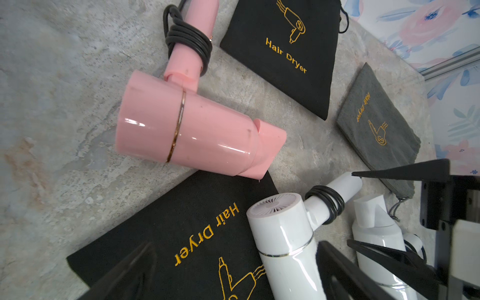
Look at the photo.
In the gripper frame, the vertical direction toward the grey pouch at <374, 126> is down.
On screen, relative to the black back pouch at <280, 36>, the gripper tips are lower.
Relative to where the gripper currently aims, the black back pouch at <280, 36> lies 7.5cm to the right and 12.4cm up.
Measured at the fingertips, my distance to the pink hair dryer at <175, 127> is 9.1cm.
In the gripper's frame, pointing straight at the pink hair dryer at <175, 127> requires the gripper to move up.
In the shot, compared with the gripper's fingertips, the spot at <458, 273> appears lower.
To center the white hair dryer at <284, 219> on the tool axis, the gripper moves 5.1cm to the right and 5.2cm down.
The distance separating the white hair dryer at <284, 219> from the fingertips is 9.9cm.
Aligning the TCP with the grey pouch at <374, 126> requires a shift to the right.
